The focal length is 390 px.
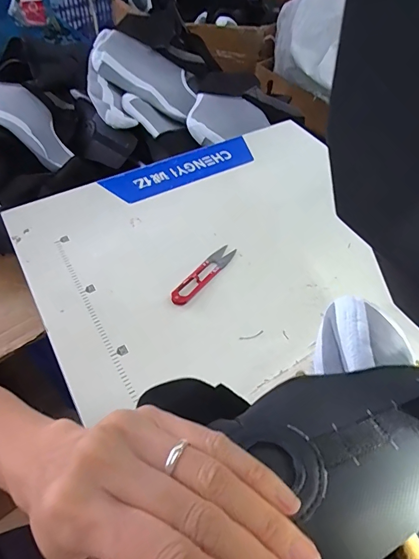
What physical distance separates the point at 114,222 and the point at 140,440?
1.413 ft

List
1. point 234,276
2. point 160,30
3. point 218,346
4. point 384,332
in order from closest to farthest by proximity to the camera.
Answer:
point 384,332, point 218,346, point 234,276, point 160,30

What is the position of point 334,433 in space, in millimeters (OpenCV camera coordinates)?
(65, 80, 206)

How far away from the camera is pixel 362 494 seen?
0.184m

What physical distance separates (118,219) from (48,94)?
377mm

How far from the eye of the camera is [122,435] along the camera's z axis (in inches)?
6.81

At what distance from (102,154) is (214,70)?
0.990 ft

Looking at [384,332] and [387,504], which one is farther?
[384,332]

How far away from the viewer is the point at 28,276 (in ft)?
1.687

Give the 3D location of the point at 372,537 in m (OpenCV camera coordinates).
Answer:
(0.071, 0.112, 0.173)

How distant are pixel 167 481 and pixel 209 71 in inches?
32.39

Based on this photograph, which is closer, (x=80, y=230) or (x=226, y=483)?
(x=226, y=483)

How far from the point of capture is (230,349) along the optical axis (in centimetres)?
44.2

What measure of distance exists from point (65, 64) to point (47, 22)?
42.3 cm

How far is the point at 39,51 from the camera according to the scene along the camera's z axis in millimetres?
706

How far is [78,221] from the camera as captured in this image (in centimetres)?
55.6

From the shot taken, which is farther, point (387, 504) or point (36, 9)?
point (36, 9)

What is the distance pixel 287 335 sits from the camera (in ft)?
1.499

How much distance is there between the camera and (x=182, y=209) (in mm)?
589

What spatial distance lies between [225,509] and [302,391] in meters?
0.088

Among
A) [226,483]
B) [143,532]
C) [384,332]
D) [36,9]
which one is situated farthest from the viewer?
[36,9]

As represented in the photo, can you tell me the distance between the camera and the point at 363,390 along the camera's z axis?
22.6 cm

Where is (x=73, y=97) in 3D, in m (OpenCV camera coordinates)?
(-0.279, -0.374, 0.798)
